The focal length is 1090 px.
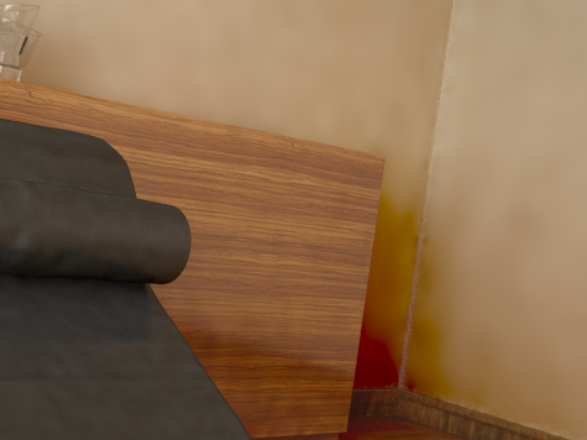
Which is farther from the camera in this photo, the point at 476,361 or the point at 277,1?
the point at 476,361

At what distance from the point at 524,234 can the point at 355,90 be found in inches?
30.2

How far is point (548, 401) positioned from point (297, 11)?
60.2 inches

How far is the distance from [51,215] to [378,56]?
2.44 meters

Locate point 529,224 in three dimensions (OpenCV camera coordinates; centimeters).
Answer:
(81, 1, 382)

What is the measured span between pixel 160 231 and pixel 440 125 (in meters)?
2.54

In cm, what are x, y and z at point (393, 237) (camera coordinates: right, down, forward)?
(36, 6, 403)

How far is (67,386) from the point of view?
4.93ft

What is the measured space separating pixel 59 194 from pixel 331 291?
164 centimetres

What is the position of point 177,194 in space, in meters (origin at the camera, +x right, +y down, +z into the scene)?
(-0.29, -0.06, 2.72)

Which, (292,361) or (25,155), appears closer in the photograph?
(25,155)

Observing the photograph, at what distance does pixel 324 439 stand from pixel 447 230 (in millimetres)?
1104

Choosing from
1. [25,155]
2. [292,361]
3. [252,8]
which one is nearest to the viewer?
[25,155]

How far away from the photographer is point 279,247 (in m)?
2.99

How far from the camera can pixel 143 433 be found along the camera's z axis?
1508 mm

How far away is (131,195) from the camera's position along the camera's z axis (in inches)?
73.5

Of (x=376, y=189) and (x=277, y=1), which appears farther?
(x=277, y=1)

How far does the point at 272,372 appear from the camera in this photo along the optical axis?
119 inches

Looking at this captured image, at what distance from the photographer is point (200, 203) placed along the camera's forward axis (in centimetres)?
277

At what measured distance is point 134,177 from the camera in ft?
8.58

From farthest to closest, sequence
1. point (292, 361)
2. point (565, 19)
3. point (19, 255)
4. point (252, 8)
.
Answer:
point (565, 19)
point (252, 8)
point (292, 361)
point (19, 255)

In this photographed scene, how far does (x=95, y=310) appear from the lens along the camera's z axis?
1683 millimetres

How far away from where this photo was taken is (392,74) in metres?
3.92
